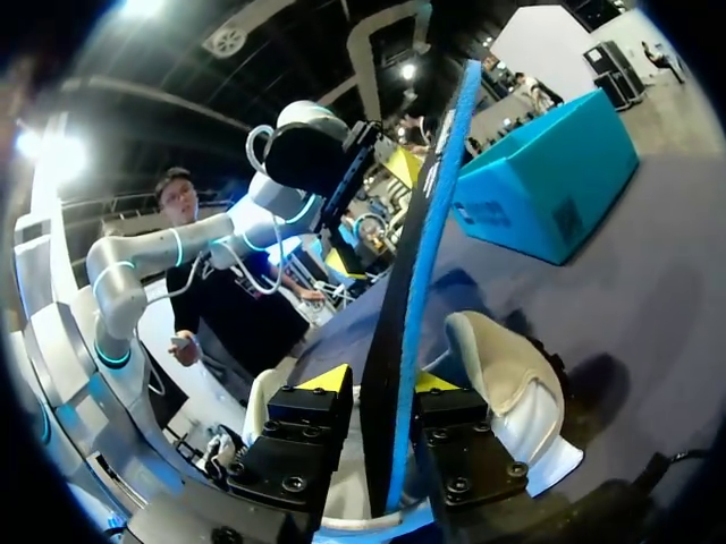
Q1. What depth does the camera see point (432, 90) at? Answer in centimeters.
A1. 534.7 cm.

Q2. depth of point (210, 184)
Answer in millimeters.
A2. 4824 mm.

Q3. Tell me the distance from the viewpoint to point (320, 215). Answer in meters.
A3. 0.250 m.

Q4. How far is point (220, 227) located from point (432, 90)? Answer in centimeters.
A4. 755.9 cm.

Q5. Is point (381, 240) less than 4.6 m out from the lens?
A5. Yep.

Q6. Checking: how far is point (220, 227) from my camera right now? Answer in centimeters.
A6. 56.9 cm.

